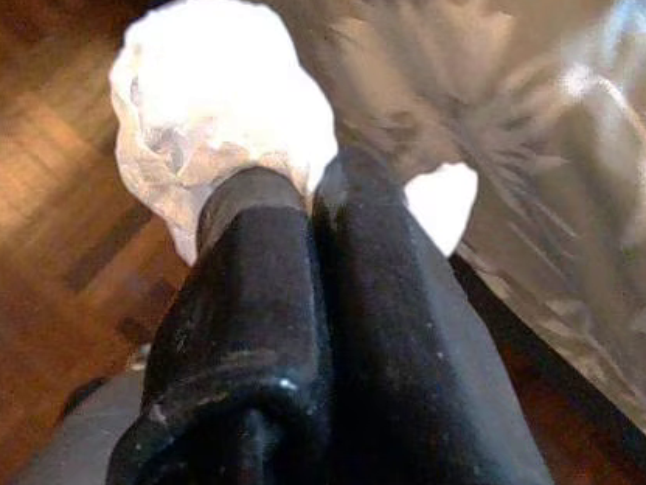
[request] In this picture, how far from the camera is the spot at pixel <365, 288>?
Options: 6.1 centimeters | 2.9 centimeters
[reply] 6.1 centimeters
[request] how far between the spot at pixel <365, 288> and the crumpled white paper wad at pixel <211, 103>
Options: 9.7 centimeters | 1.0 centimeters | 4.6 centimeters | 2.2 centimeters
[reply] 4.6 centimeters
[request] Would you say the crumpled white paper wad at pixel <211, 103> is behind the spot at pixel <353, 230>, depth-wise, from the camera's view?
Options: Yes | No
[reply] Yes
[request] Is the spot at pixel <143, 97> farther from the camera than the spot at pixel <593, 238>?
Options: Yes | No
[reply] No
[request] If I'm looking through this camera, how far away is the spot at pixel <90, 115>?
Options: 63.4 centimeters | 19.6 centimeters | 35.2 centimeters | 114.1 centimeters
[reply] 63.4 centimeters
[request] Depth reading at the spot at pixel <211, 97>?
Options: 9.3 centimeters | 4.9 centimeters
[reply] 9.3 centimeters
